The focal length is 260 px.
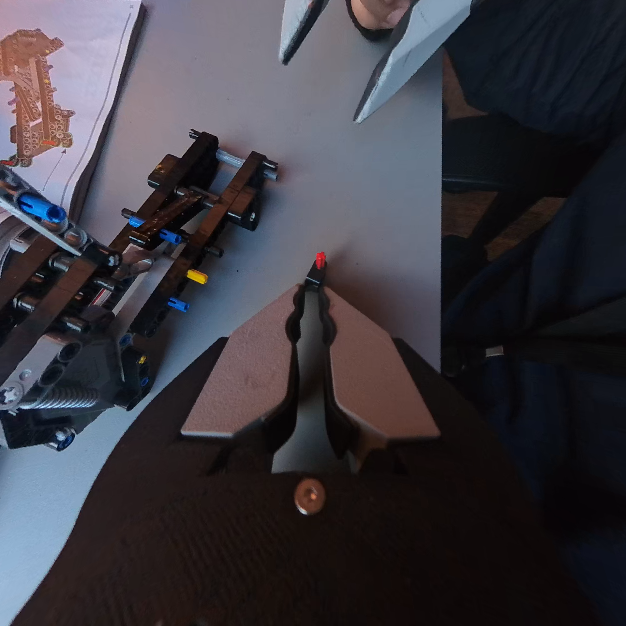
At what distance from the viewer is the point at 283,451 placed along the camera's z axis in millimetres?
134

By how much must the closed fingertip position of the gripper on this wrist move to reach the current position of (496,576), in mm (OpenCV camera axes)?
(29, 56, -112)

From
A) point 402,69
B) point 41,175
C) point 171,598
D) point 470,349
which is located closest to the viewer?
point 171,598

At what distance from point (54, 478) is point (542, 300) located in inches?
12.60

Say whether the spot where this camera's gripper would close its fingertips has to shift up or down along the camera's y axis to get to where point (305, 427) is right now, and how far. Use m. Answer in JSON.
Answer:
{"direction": "down", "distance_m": 0.075}

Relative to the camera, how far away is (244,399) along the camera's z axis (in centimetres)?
7.3

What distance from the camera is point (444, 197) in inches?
42.80

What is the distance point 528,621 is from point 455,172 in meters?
0.329

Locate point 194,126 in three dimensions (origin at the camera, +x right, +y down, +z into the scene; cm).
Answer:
(-8.1, -12.7, 17.9)

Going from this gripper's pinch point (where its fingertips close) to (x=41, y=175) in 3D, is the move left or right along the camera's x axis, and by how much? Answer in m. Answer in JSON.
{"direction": "left", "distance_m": 0.162}

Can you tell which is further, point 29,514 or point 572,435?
point 572,435

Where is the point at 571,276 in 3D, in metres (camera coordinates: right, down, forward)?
(0.181, -0.025, 0.184)

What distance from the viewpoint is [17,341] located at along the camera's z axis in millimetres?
80

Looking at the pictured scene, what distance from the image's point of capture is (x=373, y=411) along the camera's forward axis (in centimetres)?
7.0

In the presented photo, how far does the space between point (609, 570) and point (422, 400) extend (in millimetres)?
205

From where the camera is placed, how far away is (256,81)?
0.626ft

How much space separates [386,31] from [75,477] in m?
0.359

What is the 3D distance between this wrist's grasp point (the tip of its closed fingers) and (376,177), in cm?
9.1

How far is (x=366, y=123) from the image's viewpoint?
0.187 meters

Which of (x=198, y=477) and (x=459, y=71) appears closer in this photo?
(x=198, y=477)

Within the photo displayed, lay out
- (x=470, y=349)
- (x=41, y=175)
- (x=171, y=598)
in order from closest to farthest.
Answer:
(x=171, y=598)
(x=41, y=175)
(x=470, y=349)

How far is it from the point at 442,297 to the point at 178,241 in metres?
0.298

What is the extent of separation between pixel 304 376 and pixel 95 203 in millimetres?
166

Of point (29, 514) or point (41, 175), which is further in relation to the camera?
point (41, 175)

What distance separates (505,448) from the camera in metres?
0.212

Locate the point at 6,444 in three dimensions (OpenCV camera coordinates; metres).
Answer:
(-0.098, 0.042, 0.084)

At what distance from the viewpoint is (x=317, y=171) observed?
17.6cm
